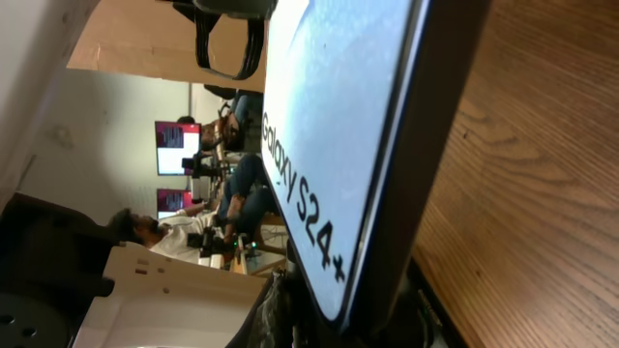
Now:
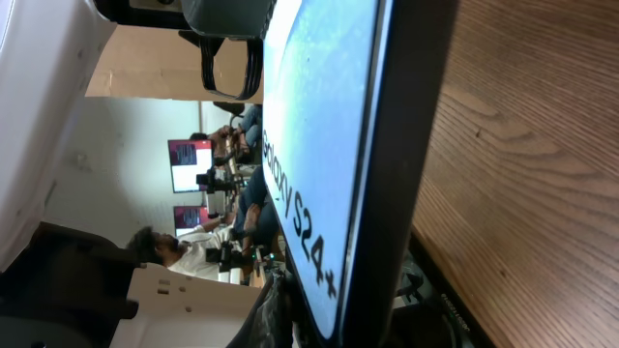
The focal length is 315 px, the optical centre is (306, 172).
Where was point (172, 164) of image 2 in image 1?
[158, 146]
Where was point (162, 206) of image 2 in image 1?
[146, 188]
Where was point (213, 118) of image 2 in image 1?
[203, 102]
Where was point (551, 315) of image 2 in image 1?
[520, 314]
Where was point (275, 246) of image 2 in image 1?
[257, 235]
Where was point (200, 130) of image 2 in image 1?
[189, 113]
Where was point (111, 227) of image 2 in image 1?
[91, 206]
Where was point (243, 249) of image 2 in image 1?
[225, 236]
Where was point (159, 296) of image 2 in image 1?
[136, 275]
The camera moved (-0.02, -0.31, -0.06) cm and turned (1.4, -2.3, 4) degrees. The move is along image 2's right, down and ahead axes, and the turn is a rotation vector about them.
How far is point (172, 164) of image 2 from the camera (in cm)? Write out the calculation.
Match in image 1: (158, 146)
Lens distortion: small
Corrected for the turn = (158, 146) rotated by (-1.4, 2.3, -4) degrees = (172, 164)
Disparity in x = 172 − 172 = 0 px, too small to triangulate
Depth ≈ 331.9 cm
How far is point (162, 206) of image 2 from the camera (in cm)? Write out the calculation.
Match in image 1: (146, 188)
Lens distortion: small
Corrected for the turn = (146, 188) rotated by (-1.4, 2.3, -4) degrees = (163, 206)
Disparity in x = 163 − 162 = 1 px, too small to triangulate
Depth ≈ 370.4 cm
